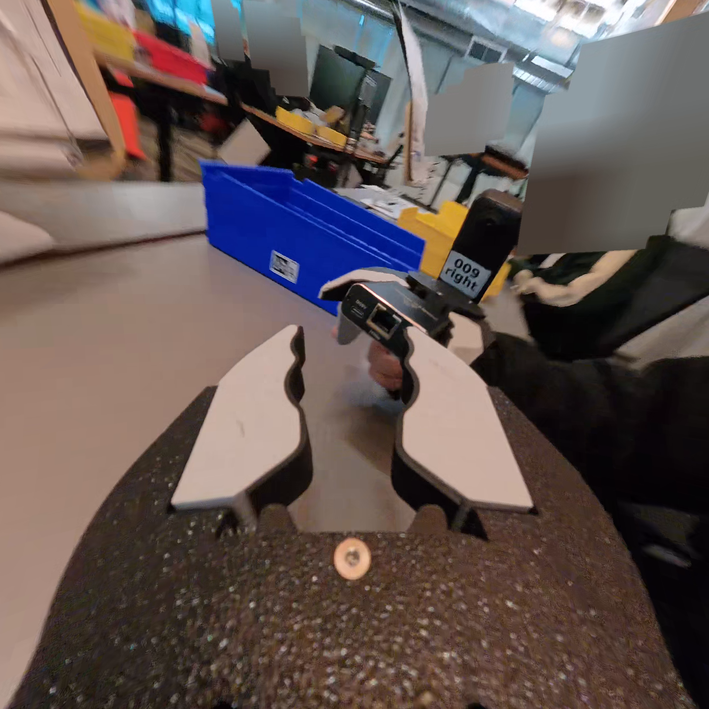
Seen from the camera, of point (326, 409) and the switch @ (387, 318) the further one is point (326, 409).
A string stretched from the blue bin @ (299, 234) to the switch @ (387, 318) would measure 10.3 inches.
In the real scene, point (510, 224) and point (340, 150) are separated by 142.9 inches, point to point.
The depth of the blue bin @ (299, 234) is 14.4 inches.
Between point (340, 150) and point (58, 15), the one more in the foreground is point (58, 15).
The z-distance from the camera to point (54, 45) is 9.5 inches.
The camera sees point (510, 224) at a depth of 8.9 inches.
The straight-line distance between point (54, 45) and point (58, 15) is 1.1 inches.
